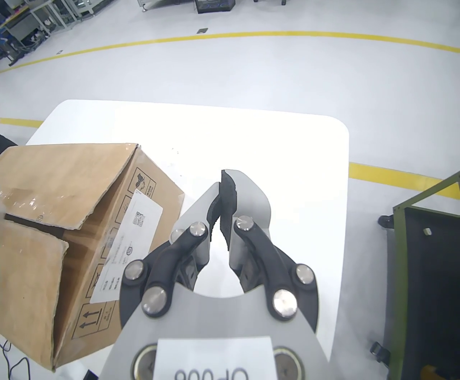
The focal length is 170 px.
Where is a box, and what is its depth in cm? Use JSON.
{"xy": [66, 198], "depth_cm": 20.3}
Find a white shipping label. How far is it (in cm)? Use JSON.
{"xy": [133, 239], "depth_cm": 22.7}
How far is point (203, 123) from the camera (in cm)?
43.4
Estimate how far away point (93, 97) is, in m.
1.729
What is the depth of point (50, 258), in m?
0.160
